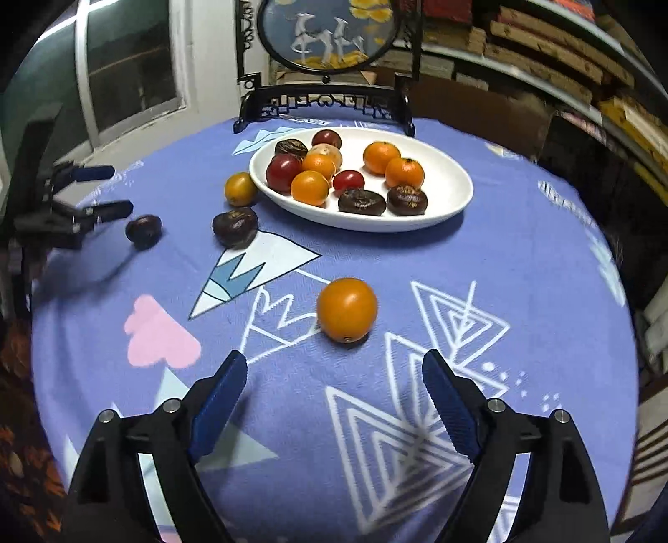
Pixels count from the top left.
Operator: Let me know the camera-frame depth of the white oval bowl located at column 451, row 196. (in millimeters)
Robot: 253
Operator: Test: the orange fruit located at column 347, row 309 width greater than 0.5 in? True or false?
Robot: True
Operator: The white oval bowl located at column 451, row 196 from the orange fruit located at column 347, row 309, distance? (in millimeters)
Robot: 201
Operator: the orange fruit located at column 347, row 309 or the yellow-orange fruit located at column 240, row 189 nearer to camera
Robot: orange fruit
